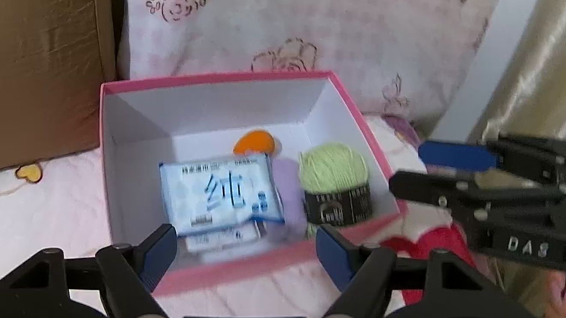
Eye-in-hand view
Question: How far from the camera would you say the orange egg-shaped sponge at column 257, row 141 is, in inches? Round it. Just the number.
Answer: 15

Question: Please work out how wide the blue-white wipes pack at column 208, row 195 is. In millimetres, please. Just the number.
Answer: 72

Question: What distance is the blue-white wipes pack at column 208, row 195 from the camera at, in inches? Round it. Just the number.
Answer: 13

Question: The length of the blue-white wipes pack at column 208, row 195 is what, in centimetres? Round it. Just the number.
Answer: 12

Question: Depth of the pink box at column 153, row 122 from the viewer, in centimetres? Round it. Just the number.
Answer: 37

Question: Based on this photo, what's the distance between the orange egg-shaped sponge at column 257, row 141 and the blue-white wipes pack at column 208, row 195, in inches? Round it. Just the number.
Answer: 4

